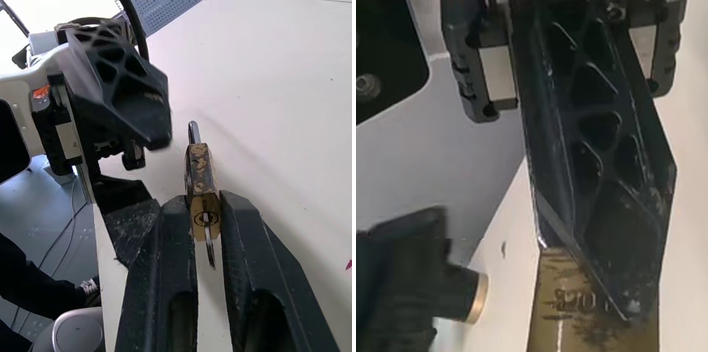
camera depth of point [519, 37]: 0.122 m
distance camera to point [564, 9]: 0.123 m
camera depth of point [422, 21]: 0.162 m
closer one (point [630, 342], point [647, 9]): point [630, 342]
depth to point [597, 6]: 0.125 m
